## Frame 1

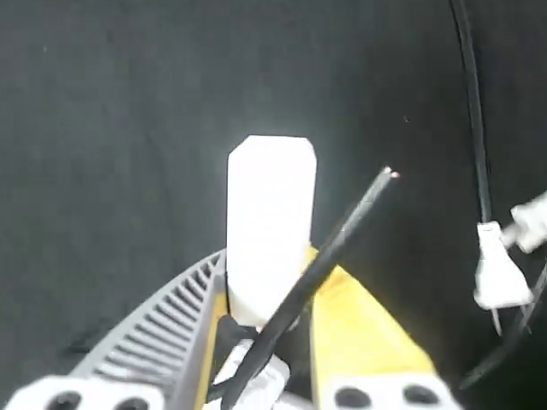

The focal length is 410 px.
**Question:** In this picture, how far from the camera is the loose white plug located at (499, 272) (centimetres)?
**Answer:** around 19.3 cm

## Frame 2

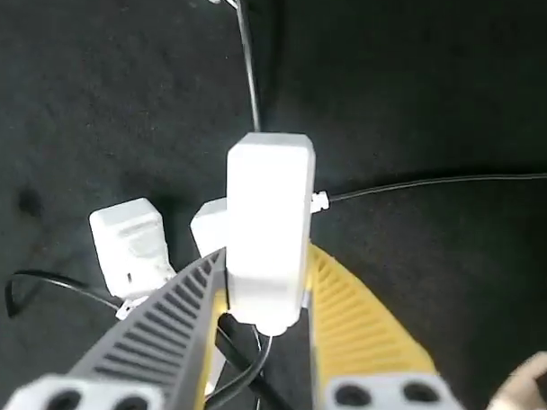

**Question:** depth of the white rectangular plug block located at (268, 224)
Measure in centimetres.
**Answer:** around 11.5 cm

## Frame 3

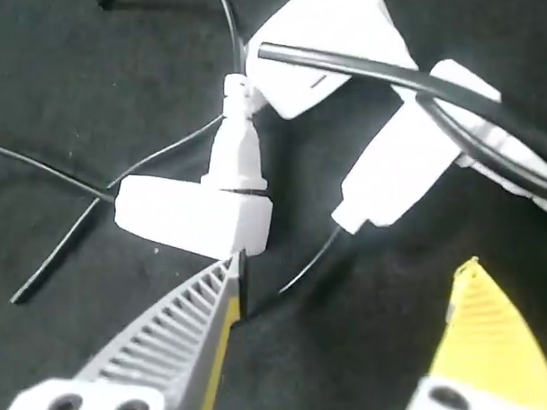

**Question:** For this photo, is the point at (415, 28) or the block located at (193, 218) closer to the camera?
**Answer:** the block located at (193, 218)

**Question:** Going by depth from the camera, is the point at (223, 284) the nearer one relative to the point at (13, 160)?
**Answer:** yes

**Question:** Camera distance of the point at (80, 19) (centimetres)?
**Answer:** around 19.0 cm

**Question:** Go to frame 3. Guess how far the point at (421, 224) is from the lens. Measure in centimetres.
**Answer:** around 13.7 cm

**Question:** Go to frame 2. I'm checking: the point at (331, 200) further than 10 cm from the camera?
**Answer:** yes

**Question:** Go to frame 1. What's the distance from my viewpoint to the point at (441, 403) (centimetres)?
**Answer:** around 7.6 cm

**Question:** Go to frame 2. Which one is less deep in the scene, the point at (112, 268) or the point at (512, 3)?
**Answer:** the point at (512, 3)

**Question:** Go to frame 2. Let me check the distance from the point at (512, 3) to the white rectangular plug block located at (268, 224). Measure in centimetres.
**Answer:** around 13.8 cm

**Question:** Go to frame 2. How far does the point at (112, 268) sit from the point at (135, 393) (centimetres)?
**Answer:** around 14.0 cm

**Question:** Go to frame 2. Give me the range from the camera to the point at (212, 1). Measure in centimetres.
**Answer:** around 17.8 cm

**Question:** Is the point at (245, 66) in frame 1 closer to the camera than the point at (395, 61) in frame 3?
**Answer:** no

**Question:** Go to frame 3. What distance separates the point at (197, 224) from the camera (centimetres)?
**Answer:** around 12.5 cm

